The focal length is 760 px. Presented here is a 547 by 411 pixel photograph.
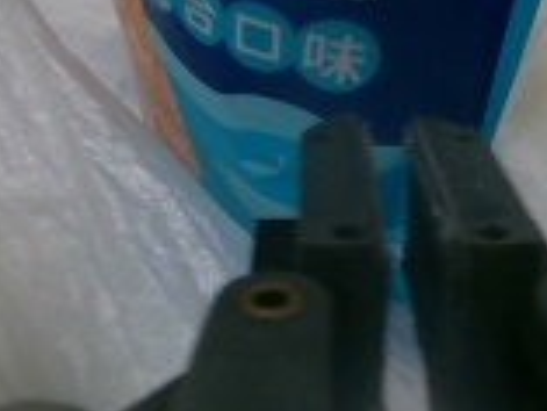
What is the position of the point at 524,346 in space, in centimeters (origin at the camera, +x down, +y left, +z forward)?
(1.3, -2.4, 7.3)

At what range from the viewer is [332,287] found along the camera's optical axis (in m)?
0.08

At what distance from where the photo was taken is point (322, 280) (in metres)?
0.08

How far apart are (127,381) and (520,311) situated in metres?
0.13

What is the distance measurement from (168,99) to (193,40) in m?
0.04

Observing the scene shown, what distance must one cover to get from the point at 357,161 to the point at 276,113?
0.180 feet

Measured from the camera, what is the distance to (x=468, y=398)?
0.08 meters

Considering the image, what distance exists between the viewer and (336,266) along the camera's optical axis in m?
0.08

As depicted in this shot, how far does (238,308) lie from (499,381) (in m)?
0.03

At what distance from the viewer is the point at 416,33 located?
12.6 cm

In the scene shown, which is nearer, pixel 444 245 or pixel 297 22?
pixel 444 245

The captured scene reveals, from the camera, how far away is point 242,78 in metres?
0.15

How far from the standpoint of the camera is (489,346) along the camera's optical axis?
0.251ft

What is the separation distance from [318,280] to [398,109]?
6.0 centimetres

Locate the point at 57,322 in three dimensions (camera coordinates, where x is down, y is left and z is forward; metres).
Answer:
(0.029, 0.054, 0.199)

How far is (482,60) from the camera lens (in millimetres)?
117

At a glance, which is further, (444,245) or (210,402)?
(444,245)

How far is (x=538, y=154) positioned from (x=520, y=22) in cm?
13.0

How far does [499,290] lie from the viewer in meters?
0.07

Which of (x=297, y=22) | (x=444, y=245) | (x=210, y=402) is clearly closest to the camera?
(x=210, y=402)

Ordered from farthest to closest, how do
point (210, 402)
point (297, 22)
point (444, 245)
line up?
point (297, 22) → point (444, 245) → point (210, 402)

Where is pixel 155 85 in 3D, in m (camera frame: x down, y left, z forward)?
(-0.030, 0.029, 0.191)

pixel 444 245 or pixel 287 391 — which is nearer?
pixel 287 391
